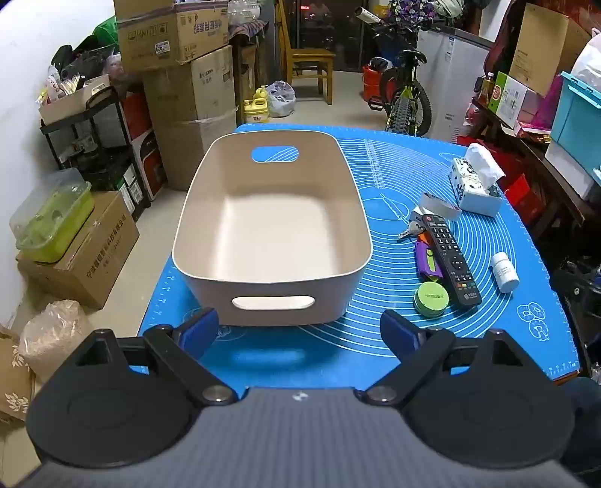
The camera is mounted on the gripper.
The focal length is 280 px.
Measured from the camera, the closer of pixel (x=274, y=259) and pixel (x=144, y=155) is pixel (x=274, y=259).
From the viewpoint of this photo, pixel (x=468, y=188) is 0.476 m away.
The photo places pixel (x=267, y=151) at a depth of 0.624 m.
